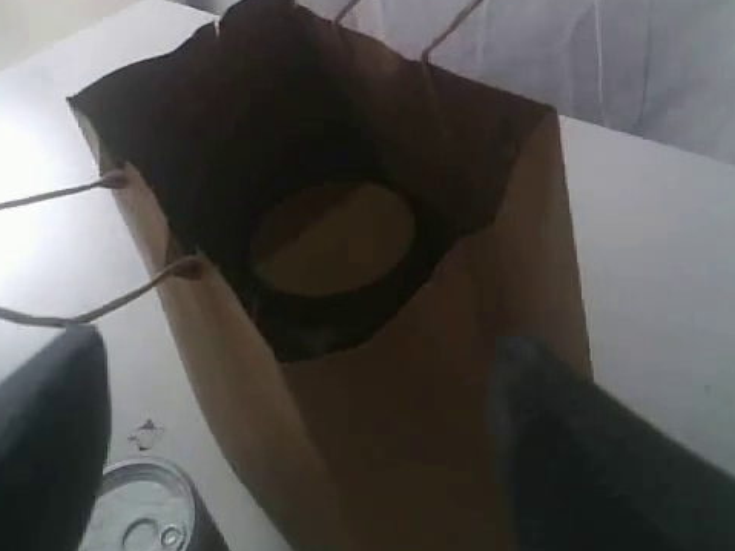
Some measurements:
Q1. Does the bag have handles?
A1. Yes, it has thin, cord-like handles.

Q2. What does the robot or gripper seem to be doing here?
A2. Possibly putting items into or taking them out of a bag

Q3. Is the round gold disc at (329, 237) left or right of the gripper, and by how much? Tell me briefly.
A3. Estimate: 2.1 cm right.

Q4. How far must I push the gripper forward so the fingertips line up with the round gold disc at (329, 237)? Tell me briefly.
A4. Still 27.4 cm.

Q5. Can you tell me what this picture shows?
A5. An open brown paper bag with a round, dark-rimmed object inside stands on a white surface, with a metal can nearby and two blurry dark gripper fingers in the foreground.

